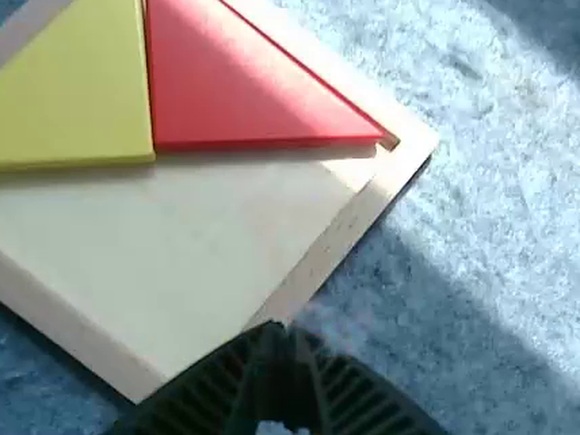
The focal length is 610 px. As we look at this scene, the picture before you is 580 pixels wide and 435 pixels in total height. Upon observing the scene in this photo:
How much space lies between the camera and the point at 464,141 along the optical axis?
0.20 metres

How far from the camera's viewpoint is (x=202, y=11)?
18.9 cm

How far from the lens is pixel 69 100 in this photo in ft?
0.59

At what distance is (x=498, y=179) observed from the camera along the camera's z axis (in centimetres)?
19.9

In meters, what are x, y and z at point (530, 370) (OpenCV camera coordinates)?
(0.076, 0.049, 0.190)

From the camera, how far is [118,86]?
0.18 metres

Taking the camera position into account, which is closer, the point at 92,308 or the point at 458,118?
the point at 92,308

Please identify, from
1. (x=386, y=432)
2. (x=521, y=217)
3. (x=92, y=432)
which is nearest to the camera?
(x=386, y=432)

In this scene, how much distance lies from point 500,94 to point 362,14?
0.05m

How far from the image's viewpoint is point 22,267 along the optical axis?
17.8 cm

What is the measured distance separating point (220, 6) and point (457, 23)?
8.0 cm

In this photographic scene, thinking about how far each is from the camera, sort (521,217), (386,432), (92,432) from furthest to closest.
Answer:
(521,217) > (92,432) > (386,432)

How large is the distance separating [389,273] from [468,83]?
2.76 inches

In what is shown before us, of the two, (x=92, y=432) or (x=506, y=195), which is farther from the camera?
(x=506, y=195)

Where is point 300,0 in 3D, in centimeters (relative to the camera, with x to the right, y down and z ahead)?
(0.3, -7.1, 20.3)

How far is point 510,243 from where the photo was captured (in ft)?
0.64

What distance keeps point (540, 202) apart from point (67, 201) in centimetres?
14.9

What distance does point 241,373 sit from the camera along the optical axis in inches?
4.31

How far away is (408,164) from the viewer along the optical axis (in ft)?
0.61

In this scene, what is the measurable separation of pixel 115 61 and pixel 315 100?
2.34 inches

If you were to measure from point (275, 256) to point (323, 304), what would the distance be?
0.068 feet

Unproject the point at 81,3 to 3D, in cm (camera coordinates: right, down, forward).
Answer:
(-6.1, -6.3, 18.5)

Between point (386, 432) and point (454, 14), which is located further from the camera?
point (454, 14)
